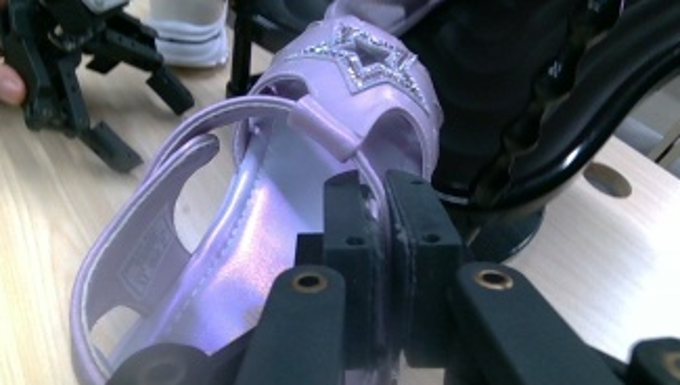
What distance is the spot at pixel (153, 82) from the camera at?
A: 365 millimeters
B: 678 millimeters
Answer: A
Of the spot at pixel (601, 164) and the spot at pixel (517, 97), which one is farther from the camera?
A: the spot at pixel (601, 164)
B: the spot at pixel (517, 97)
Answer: A
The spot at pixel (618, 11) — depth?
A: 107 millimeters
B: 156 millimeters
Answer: B
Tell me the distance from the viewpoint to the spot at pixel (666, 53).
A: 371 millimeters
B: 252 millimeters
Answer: B
